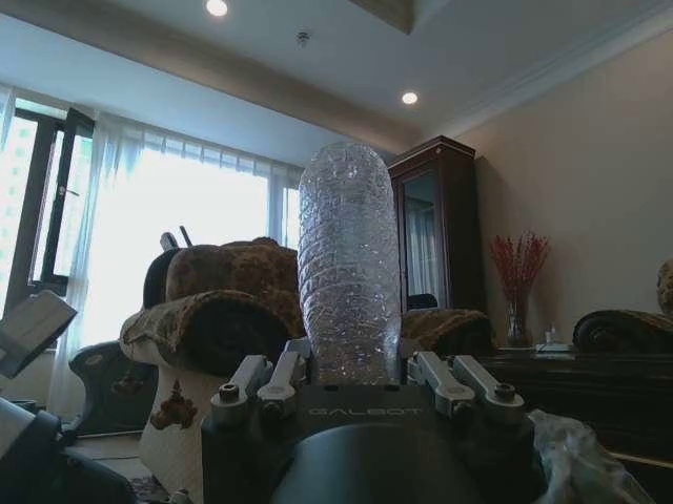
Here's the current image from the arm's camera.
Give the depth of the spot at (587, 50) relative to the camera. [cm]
270 cm

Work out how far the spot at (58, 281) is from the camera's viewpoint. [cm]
300 cm

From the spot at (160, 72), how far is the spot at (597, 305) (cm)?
316 cm

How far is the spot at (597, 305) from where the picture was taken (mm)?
2425 mm

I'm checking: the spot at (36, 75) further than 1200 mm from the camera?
yes

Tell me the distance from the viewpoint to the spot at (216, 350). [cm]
102 cm

